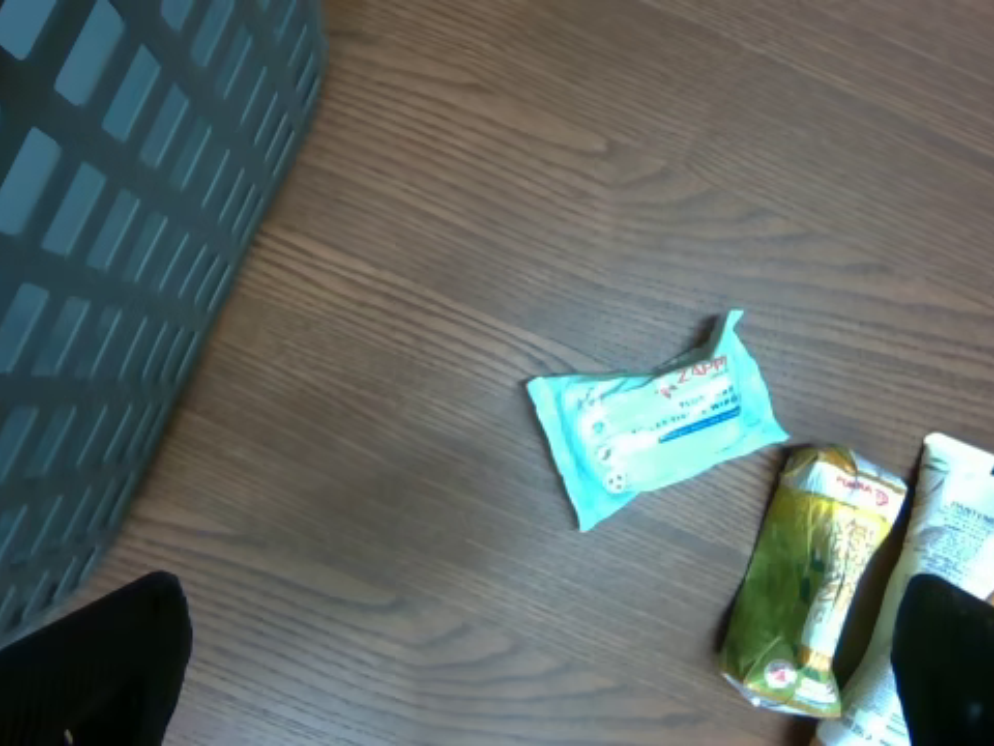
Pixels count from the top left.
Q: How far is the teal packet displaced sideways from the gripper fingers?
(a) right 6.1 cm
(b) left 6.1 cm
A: (a) right 6.1 cm
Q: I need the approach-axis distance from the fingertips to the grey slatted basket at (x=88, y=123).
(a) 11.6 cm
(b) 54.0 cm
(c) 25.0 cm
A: (a) 11.6 cm
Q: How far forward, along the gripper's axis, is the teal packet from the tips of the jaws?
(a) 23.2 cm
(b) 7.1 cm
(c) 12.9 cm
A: (a) 23.2 cm
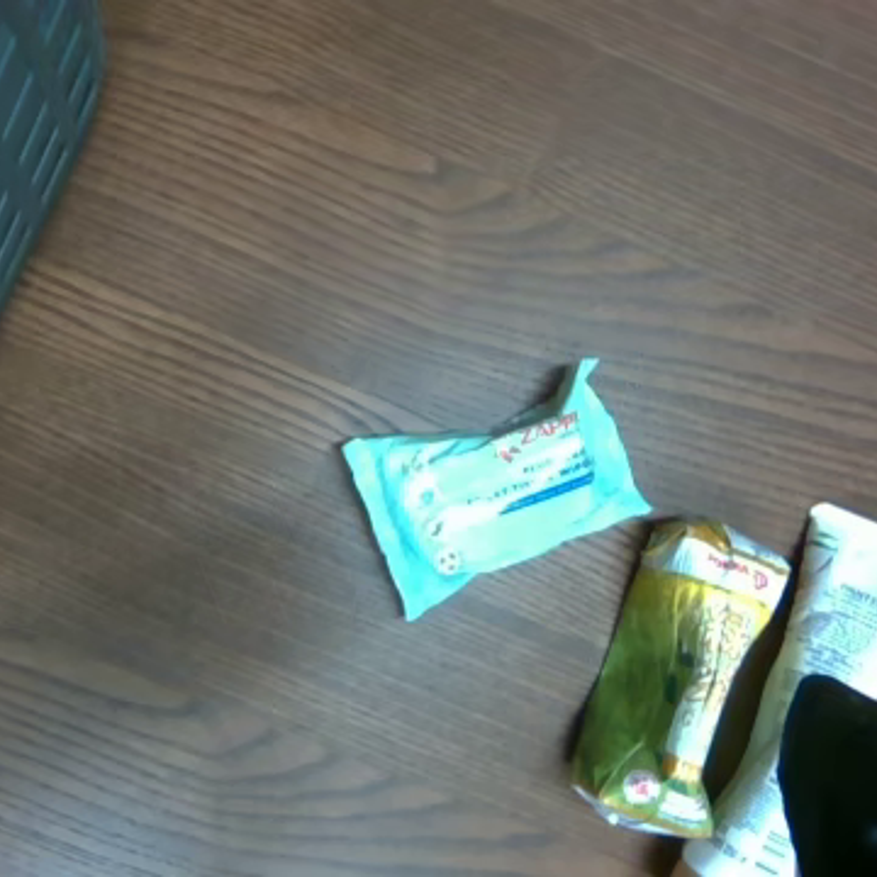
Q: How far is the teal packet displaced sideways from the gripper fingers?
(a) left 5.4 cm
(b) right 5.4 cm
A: (b) right 5.4 cm
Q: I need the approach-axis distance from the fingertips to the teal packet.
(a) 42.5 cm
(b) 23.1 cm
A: (b) 23.1 cm
